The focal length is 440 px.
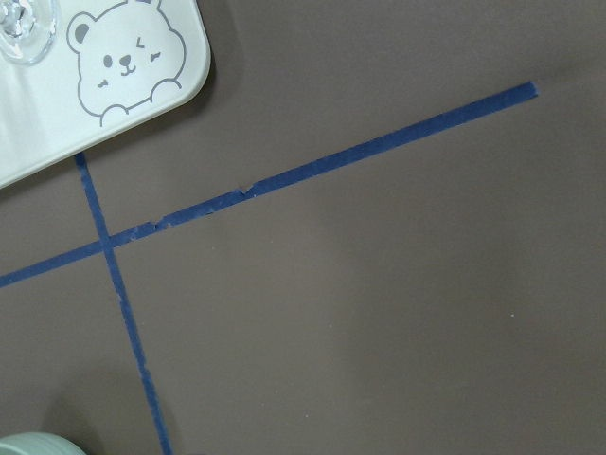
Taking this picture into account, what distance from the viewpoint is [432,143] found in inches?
10.71

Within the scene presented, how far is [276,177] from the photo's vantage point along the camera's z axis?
1.003ft

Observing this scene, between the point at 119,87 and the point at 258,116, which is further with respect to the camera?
the point at 119,87

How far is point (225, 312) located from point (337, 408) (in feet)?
0.345

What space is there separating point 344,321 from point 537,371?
0.121 metres

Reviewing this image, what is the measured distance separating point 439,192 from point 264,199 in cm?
11.8

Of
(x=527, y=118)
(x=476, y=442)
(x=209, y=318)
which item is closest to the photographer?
(x=527, y=118)

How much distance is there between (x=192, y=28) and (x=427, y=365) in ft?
0.927

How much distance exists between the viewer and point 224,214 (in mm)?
320

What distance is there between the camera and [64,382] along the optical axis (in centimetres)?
38.2

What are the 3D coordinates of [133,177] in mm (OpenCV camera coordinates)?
(-134, -38, 343)

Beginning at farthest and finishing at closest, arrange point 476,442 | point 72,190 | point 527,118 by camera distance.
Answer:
1. point 72,190
2. point 476,442
3. point 527,118

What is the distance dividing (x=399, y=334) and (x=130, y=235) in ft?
0.718

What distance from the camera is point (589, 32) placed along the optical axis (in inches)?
9.51

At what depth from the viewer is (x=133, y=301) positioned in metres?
0.353

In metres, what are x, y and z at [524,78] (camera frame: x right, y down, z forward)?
(0.127, -0.086, 0.253)

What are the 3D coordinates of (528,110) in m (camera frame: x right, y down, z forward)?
(0.130, -0.067, 0.254)

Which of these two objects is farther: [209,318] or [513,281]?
[209,318]

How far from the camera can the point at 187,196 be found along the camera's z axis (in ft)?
1.080

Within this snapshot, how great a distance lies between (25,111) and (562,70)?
0.402 m

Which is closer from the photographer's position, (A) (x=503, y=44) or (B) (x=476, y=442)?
(A) (x=503, y=44)

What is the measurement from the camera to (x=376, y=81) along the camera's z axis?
0.280m

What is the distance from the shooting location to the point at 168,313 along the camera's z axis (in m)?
0.343
